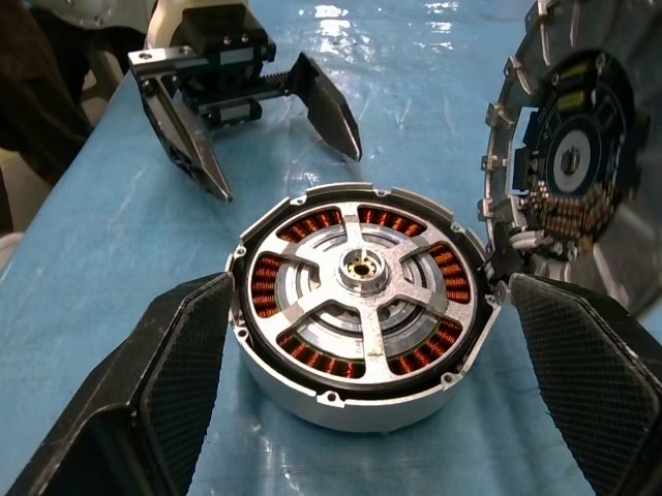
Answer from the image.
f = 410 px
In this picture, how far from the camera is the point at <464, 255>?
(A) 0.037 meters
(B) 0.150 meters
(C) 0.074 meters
B
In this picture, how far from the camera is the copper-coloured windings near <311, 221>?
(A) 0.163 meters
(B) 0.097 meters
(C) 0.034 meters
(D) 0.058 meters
A
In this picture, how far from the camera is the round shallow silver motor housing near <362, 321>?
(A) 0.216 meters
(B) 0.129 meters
B
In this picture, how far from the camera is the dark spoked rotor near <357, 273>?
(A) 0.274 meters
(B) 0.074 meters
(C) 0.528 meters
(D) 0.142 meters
D
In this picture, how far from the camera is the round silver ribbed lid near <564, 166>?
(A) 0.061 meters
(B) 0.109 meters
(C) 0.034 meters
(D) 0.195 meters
B
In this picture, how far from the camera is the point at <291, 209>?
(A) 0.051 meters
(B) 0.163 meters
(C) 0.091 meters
B
